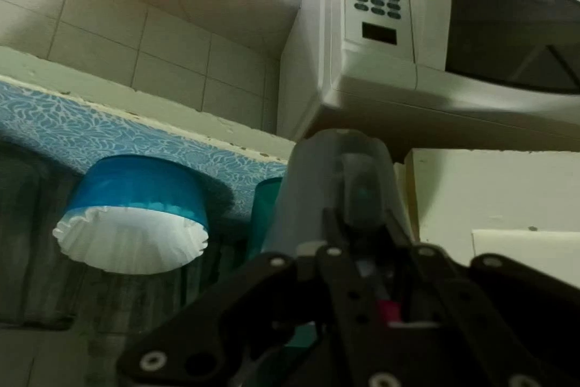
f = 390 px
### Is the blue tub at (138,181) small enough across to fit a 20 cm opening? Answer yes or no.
Yes.

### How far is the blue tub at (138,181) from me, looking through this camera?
That's 304 mm.

